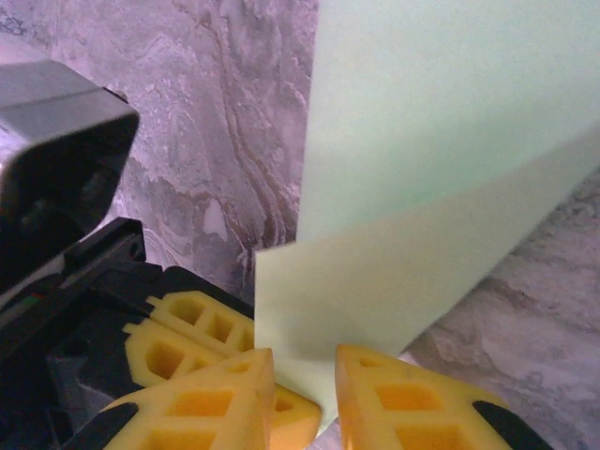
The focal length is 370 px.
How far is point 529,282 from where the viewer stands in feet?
0.248

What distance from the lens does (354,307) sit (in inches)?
3.58

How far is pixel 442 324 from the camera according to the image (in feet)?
0.297

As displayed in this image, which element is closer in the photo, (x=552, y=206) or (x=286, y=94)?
(x=552, y=206)

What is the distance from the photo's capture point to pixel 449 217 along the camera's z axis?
3.04 inches

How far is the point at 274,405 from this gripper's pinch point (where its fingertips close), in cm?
1.8

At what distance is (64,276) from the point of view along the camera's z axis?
4.95 inches

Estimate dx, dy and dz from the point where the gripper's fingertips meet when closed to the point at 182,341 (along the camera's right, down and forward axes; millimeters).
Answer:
(-36, -1, 15)

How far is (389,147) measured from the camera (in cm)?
9.4

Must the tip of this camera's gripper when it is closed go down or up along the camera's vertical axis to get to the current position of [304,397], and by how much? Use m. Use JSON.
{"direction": "down", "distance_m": 0.018}

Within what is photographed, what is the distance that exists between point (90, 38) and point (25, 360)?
309 mm

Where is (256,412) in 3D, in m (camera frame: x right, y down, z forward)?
(-0.008, 0.035, 0.068)

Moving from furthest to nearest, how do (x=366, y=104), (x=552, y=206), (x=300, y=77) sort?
(x=300, y=77) > (x=366, y=104) > (x=552, y=206)

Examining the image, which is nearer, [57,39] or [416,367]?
[416,367]

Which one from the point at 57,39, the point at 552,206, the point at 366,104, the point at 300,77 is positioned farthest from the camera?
the point at 57,39

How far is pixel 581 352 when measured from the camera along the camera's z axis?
0.228 feet

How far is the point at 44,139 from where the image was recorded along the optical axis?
0.072 metres

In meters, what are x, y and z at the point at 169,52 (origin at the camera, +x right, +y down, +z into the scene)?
(-0.071, -0.093, 0.195)

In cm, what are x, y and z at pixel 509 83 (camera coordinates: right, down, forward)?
(4.2, -2.8, 7.3)

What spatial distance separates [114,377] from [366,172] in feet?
0.277

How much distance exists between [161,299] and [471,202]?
0.095 m

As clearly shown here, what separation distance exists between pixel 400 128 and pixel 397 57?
0.018 m

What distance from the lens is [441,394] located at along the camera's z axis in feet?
0.217

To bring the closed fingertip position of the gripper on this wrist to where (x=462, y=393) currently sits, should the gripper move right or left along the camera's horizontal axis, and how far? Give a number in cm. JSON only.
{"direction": "right", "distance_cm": 2.8}

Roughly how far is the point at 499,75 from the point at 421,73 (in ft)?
0.060

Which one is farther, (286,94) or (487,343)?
(286,94)

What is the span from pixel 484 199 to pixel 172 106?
0.171 metres
